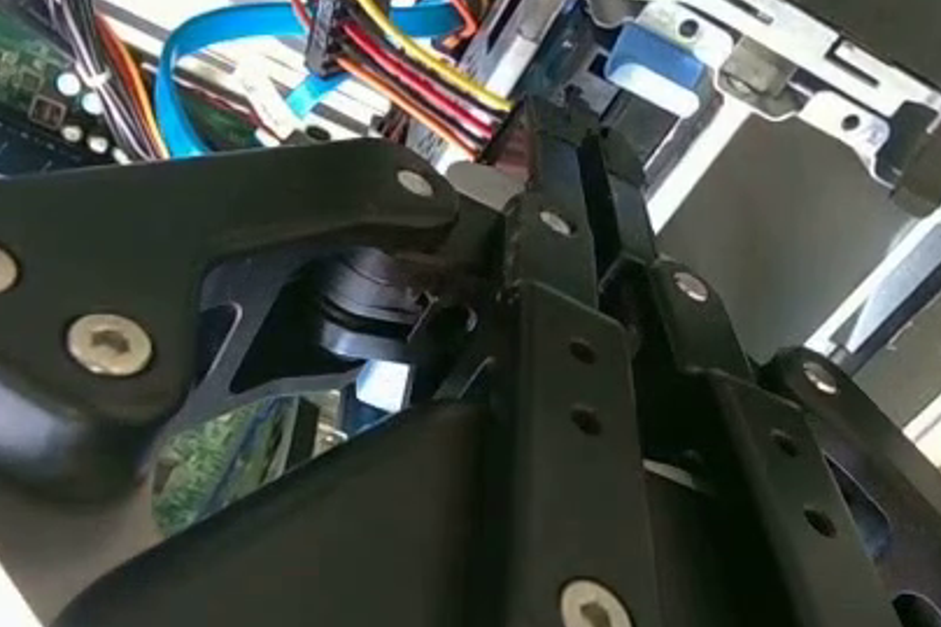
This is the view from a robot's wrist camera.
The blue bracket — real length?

approx. 1.7 cm

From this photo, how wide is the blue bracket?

approx. 1.1 cm

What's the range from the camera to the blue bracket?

approx. 15.7 cm

